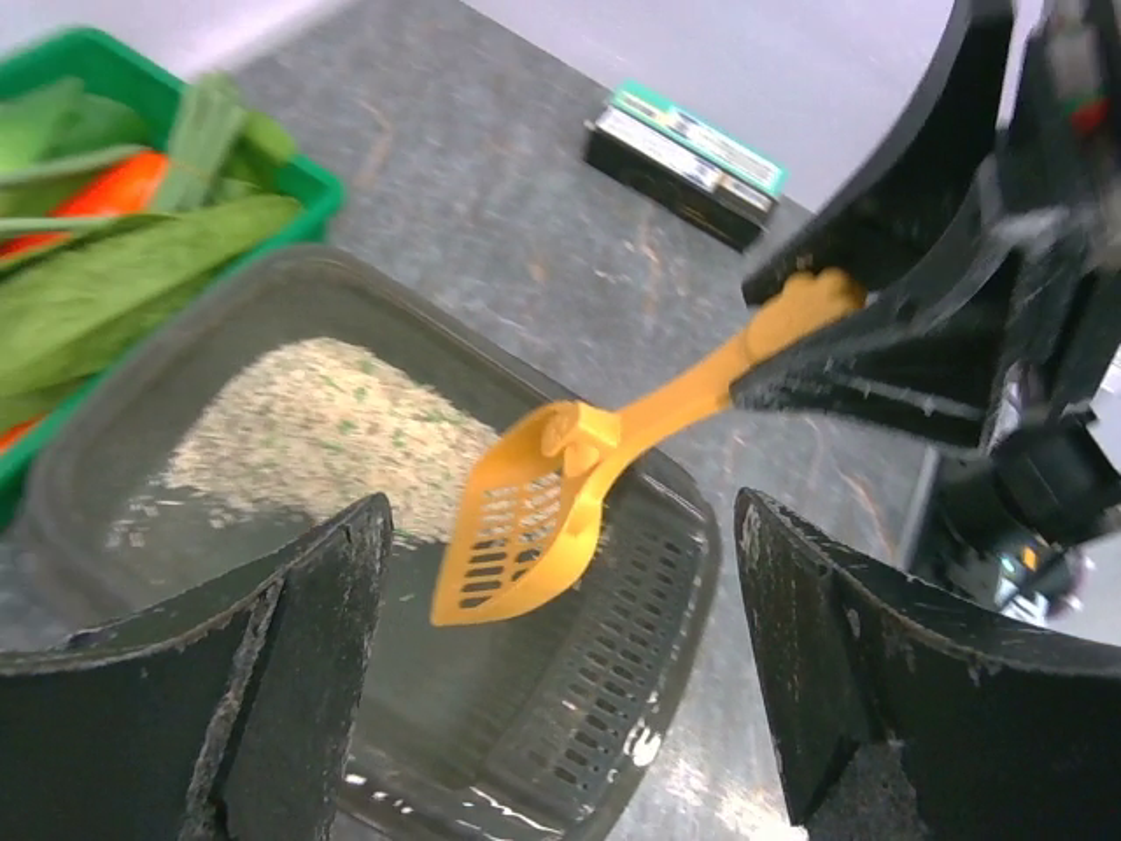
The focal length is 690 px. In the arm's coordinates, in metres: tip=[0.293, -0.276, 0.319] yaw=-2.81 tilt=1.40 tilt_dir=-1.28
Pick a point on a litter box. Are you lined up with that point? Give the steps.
Litter box: pixel (515, 727)
Going straight down, the gripper lands at: (462, 710)
Gap right in the image ≈ 0.024 m
Gap up in the image ≈ -0.017 m
Image right, in the arm's axes = (cos(yaw), sin(yaw)) = (cos(-2.81), sin(-2.81)) = (-0.946, -0.326)
Image up, in the arm's axes = (-sin(yaw), cos(yaw)) = (0.326, -0.946)
Move = gap right × image right + gap up × image up = 0.024 × (-0.946, -0.326) + (-0.017) × (0.326, -0.946) = (-0.028, 0.008) m
Target = tip + move = (0.293, -0.276) + (-0.028, 0.008) = (0.265, -0.268) m
Distance to move = √((-0.028)² + 0.008²) = 0.029 m
Lined up (within 0.02 m)? 0.029 ≥ 0.02, so no
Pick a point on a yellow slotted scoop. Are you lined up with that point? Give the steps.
Yellow slotted scoop: pixel (531, 508)
Going straight down, the gripper lands at: (462, 710)
Gap right in the image ≈ 0.021 m
Gap up in the image ≈ 0.079 m
Image right, in the arm's axes = (cos(yaw), sin(yaw)) = (cos(-2.81), sin(-2.81)) = (-0.946, -0.326)
Image up, in the arm's axes = (-sin(yaw), cos(yaw)) = (0.326, -0.946)
Move = gap right × image right + gap up × image up = 0.021 × (-0.946, -0.326) + 0.079 × (0.326, -0.946) = (0.006, -0.082) m
Target = tip + move = (0.293, -0.276) + (0.006, -0.082) = (0.299, -0.358) m
Distance to move = √(0.006² + (-0.082)²) = 0.082 m
Lined up (within 0.02 m)? 0.082 ≥ 0.02, so no
